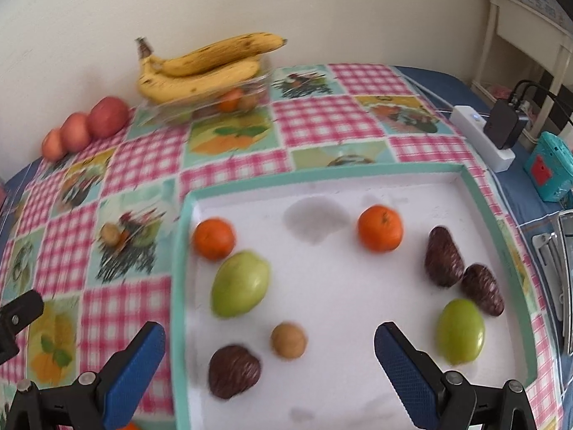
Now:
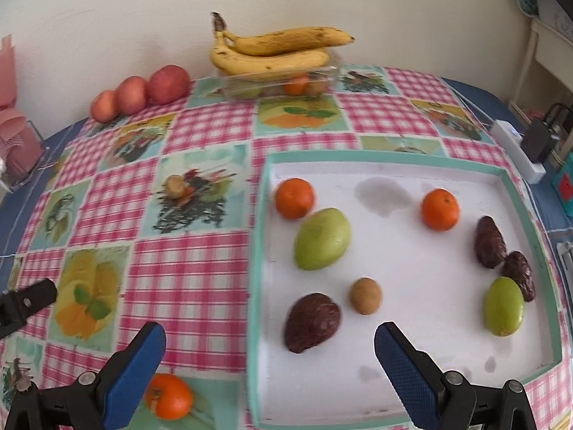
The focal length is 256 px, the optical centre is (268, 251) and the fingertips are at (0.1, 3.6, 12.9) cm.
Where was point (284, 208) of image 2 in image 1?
[204, 251]
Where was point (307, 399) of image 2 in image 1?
out of view
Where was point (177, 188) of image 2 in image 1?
[111, 236]
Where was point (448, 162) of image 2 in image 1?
[393, 168]
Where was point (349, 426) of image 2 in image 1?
out of view
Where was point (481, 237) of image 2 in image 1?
[431, 254]
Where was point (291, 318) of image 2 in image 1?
[211, 369]
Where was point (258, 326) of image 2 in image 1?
[184, 375]
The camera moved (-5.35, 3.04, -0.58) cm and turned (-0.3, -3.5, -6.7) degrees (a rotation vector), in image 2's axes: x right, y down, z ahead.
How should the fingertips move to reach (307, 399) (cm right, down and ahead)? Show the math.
In image 1: out of view, so can't triangulate
Depth ≈ 15.9 cm
Right of the camera ≈ 2.8 cm
Down from the camera ≈ 10.5 cm
Offset = (right, down, depth) - fingertips = (2.8, 10.5, 15.9) - (0.1, 3.6, 12.9) = (2.7, 6.9, 3.0) cm
Would closing now pinch that exact spot? no
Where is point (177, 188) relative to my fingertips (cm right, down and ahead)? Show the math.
In image 1: (111, 236)
Lens distortion: too large to triangulate
Depth ≈ 25.0 cm
Right of the camera ≈ -9.6 cm
Down from the camera ≈ -6.6 cm
Offset = (right, down, depth) - fingertips = (-9.6, -6.6, 25.0) - (0.1, 3.6, 12.9) = (-9.7, -10.2, 12.1) cm
Would closing now pinch that exact spot? no
